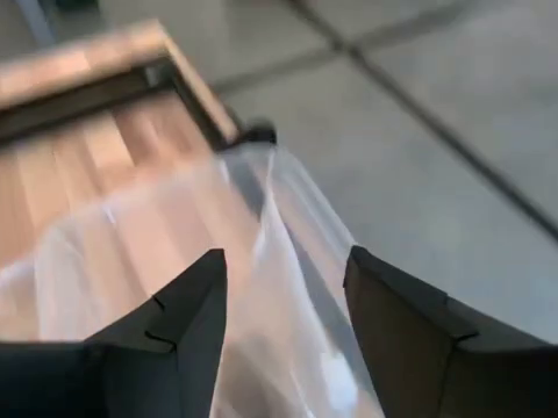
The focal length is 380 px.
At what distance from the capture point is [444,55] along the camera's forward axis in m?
1.989

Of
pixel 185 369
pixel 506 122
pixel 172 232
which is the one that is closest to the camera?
pixel 185 369

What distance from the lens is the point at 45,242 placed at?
0.395 meters

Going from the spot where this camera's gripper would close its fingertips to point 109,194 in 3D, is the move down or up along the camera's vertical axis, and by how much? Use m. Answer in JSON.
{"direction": "up", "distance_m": 0.035}

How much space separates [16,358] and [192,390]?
41 mm

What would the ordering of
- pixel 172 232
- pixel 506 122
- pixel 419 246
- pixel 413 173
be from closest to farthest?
pixel 172 232
pixel 419 246
pixel 413 173
pixel 506 122

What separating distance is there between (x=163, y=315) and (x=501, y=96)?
2106 millimetres

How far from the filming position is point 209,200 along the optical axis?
1.438 feet

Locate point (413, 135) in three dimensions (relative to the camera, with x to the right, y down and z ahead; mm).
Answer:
(568, -315, 1647)

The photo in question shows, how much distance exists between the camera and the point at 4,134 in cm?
46.5

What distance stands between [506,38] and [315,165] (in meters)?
1.406

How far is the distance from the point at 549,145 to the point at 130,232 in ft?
5.944

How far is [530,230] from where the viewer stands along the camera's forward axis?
4.603 ft

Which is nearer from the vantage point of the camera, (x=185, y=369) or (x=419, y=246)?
(x=185, y=369)

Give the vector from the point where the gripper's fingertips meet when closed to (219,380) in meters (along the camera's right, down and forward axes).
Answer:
(-0.055, 0.132, 0.216)

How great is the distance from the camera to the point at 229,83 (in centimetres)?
180.6

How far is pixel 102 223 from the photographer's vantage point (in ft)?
1.354

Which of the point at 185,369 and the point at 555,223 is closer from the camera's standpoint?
the point at 185,369

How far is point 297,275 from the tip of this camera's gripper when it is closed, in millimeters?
282

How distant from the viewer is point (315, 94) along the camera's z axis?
5.830 feet

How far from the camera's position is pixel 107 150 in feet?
1.559

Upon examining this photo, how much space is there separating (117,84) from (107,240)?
0.848 ft

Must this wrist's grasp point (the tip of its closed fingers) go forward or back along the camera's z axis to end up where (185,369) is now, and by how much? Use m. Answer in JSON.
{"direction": "back", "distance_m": 0.048}

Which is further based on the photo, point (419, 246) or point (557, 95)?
point (557, 95)

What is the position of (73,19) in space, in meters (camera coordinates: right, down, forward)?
(-1.201, -1.113, 2.094)

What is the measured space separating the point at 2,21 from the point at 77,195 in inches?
91.61

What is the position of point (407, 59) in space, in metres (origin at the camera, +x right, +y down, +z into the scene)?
(0.648, -0.759, 1.955)
